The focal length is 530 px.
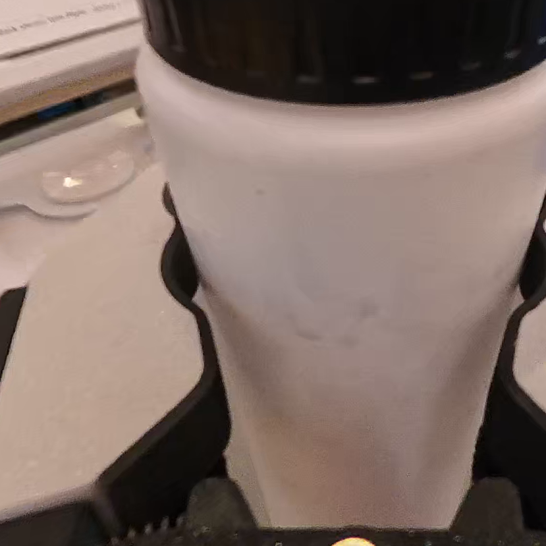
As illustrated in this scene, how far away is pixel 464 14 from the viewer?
0.05 metres

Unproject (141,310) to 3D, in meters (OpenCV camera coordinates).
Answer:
(-0.019, 0.005, 0.089)

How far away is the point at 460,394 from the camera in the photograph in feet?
0.34

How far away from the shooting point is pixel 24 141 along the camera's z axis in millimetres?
459

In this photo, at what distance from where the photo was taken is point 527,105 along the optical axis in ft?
0.20

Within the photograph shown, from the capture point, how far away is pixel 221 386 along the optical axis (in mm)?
80

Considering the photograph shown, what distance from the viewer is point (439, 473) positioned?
0.406 feet

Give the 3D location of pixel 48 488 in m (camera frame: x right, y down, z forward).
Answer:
(-0.024, 0.023, 0.068)

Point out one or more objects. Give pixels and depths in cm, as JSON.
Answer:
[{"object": "white plastic bottle", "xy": [358, 230], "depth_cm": 7.0}]

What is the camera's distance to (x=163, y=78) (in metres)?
0.07

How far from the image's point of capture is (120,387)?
7.8 cm
